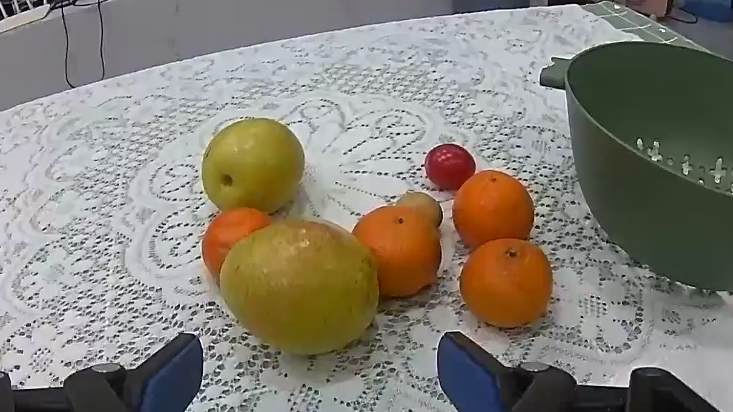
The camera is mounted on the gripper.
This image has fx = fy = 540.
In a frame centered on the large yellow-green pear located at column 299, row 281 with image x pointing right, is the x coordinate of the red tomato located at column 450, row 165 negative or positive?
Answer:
positive
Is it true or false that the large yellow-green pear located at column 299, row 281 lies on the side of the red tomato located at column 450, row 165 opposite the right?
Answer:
true
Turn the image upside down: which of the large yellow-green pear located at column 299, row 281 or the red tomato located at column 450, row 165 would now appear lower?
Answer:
the red tomato
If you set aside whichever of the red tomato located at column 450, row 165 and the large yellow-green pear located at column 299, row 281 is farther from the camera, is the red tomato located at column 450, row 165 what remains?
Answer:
no
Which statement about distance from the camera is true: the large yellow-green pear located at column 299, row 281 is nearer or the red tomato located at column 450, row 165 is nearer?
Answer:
the large yellow-green pear is nearer
